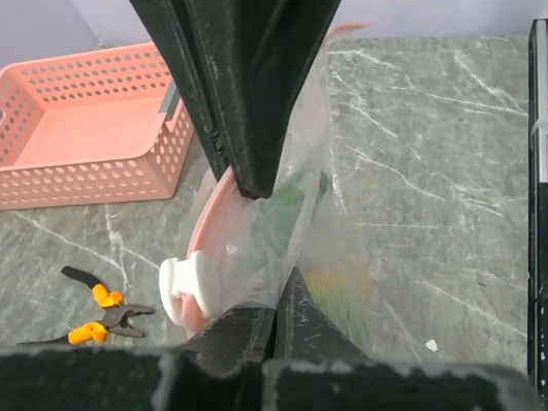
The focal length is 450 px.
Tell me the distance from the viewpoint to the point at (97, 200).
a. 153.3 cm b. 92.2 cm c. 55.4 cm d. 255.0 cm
c. 55.4 cm
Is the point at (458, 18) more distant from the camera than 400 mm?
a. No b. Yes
b. Yes
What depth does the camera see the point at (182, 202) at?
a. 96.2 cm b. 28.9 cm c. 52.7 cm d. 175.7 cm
c. 52.7 cm
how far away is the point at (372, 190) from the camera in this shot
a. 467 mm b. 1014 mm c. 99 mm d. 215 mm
a. 467 mm
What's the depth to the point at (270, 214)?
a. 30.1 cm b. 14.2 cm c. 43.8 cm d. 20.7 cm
b. 14.2 cm
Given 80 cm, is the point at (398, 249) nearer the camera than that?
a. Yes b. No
a. Yes
